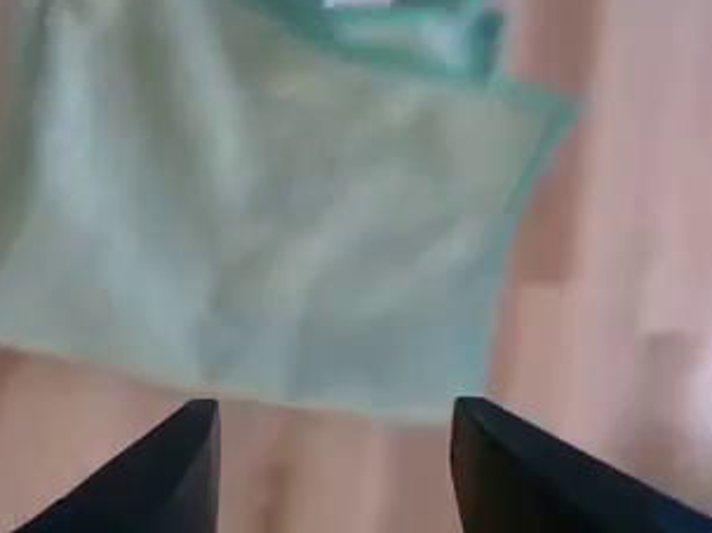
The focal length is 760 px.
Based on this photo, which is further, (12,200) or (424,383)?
(424,383)

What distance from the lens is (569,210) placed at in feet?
1.245

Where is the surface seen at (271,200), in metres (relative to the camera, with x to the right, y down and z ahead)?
(-0.036, -0.027, 0.323)

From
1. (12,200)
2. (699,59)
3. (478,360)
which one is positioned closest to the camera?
(12,200)

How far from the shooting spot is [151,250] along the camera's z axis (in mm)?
304

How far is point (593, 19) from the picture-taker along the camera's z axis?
1.251ft

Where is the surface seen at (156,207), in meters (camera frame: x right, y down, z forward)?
(-0.081, -0.024, 0.305)

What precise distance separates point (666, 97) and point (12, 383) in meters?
0.331

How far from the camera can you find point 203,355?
314 millimetres

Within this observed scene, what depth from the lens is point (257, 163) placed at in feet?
1.051

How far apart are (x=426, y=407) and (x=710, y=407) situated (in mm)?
163

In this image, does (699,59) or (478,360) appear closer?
(478,360)

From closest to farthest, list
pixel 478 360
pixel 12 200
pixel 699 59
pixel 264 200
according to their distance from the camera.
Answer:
1. pixel 12 200
2. pixel 264 200
3. pixel 478 360
4. pixel 699 59

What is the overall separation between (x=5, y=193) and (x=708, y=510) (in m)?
0.378

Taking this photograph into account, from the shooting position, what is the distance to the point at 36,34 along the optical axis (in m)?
0.286

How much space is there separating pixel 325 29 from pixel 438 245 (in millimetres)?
106

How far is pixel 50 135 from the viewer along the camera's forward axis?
0.288 meters

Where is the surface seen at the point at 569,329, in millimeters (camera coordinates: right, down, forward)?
(101, 31, 381)

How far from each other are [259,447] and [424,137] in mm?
154

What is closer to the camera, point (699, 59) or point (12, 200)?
point (12, 200)

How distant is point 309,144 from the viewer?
32.9 centimetres

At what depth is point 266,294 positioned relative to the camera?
0.323m

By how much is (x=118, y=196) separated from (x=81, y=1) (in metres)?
0.076
